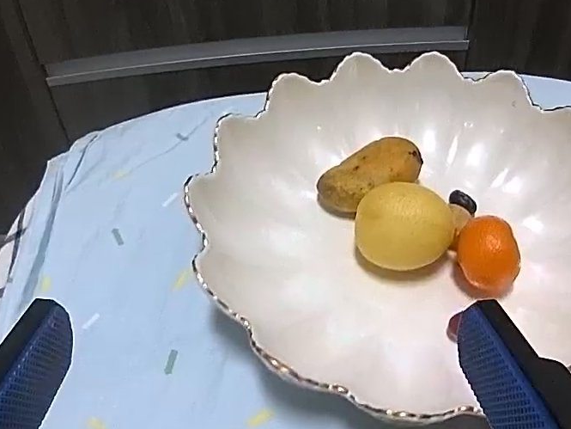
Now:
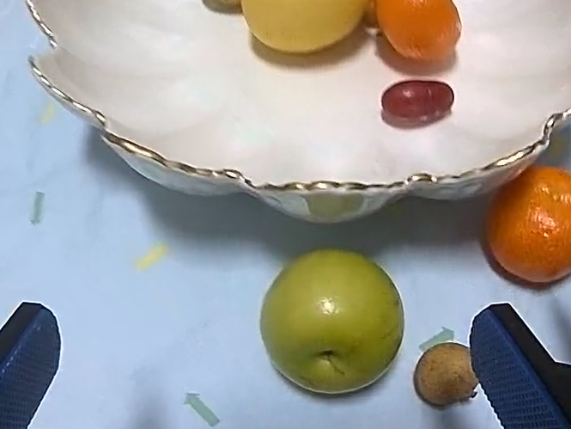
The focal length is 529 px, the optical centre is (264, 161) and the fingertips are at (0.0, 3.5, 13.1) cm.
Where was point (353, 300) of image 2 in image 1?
out of view
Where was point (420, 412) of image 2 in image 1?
out of view
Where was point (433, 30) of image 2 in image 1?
[498, 273]
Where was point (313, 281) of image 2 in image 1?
out of view
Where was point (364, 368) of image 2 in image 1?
out of view
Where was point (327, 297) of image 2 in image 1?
out of view
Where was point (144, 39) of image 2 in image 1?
[270, 234]
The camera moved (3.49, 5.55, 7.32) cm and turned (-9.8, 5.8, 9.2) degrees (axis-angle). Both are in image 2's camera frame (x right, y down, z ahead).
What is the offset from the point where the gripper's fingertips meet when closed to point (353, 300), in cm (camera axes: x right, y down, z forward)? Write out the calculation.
Match in image 1: out of view, so can't triangulate
Estimated depth ≈ 15.3 cm
Right of the camera ≈ 2.7 cm
Down from the camera ≈ 4.2 cm
From the fingertips = (right, down, depth) − fingertips = (2.7, 4.2, 15.3) − (0.0, 3.5, 13.1) = (2.7, 0.7, 2.2) cm
Between the fingers? no
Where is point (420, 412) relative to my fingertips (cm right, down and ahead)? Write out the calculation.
Match in image 1: out of view, so can't triangulate
Estimated depth ≈ 16.4 cm
Right of the camera ≈ 5.4 cm
Down from the camera ≈ 8.7 cm
From the fingertips = (right, down, depth) − fingertips = (5.4, 8.7, 16.4) − (0.0, 3.5, 13.1) = (5.4, 5.2, 3.3) cm
Between the fingers? no
